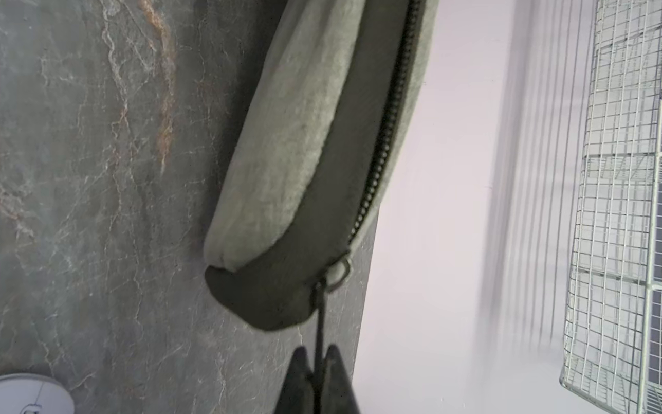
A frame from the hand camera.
Looking at this photo, what's the depth of the spot at column 40, row 291 (millimetres)? Return JSON.
Answer: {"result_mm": 190}
Checking: how far is the spot at column 360, row 307 from my camera right now (millimetres)? Return JSON.
Answer: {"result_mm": 567}
camera-to-spot at column 486, row 136 minus camera-to-spot at column 130, row 93 (millimetres)? Return JSON.
Answer: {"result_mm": 343}
Does the spot at column 410, row 198 or the spot at column 452, row 403 sit farther from the camera? Return JSON.
Answer: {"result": "spot at column 410, row 198"}
For this image, determine the depth of the spot at column 418, row 300. Report lengths in millimetres. Return JSON.
Answer: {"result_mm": 548}
Determine the distance from the spot at column 410, row 198 to the spot at column 40, row 291. Report lengths in millimetres. Return JSON.
Answer: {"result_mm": 496}
